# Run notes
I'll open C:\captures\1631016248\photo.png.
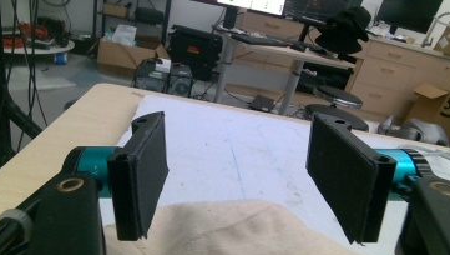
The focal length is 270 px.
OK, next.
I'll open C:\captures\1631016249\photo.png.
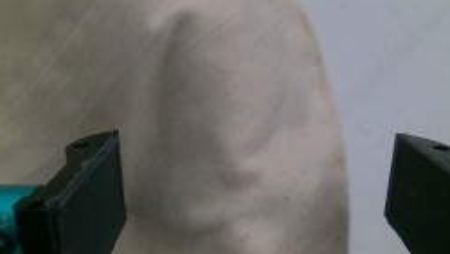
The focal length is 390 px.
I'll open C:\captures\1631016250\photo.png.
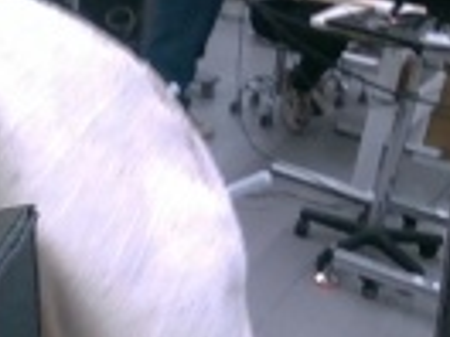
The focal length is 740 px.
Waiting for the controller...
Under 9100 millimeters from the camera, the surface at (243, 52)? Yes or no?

yes

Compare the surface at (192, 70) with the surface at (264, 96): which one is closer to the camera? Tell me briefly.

The surface at (192, 70), by the look of it.

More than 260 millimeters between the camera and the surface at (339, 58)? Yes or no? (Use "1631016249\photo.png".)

no

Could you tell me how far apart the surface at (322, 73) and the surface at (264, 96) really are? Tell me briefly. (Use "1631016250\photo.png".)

The distance is about 339 millimeters.

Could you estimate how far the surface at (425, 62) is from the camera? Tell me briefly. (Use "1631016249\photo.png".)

208 millimeters.

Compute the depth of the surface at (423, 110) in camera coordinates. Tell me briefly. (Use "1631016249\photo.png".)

193 millimeters from the camera.

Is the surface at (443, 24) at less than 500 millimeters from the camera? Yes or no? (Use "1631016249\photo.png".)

yes

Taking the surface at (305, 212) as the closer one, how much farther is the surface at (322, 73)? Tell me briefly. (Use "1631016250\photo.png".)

Estimated 1147 millimeters.

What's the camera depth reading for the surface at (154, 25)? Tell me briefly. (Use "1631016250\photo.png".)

Maybe 3258 millimeters.

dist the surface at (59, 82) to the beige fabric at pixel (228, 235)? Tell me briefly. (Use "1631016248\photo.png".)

Straight line: 2359 millimeters.

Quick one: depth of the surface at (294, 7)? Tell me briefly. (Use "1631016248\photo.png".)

1787 millimeters from the camera.

